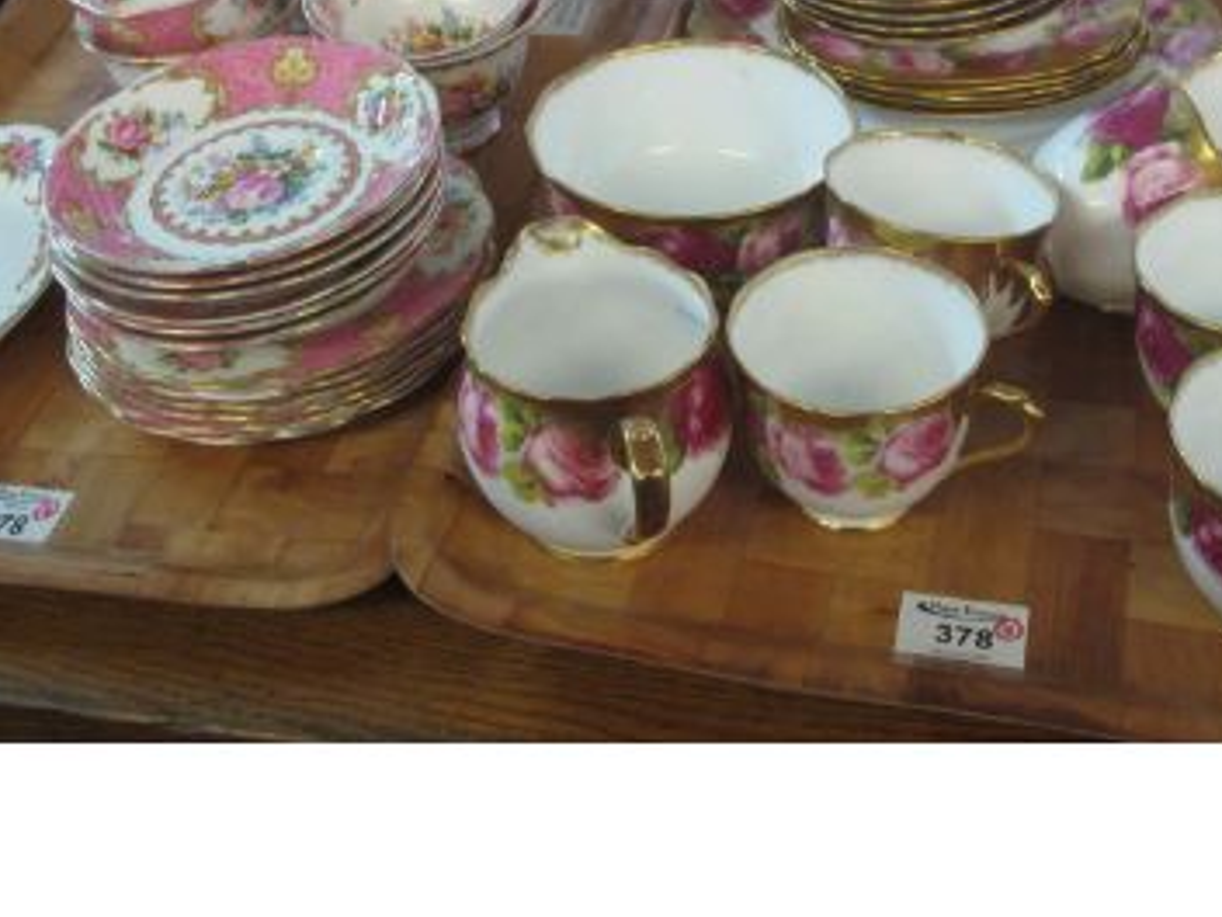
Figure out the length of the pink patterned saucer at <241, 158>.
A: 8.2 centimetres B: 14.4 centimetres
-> B
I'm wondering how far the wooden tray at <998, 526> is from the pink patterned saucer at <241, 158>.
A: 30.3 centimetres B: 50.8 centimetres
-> A
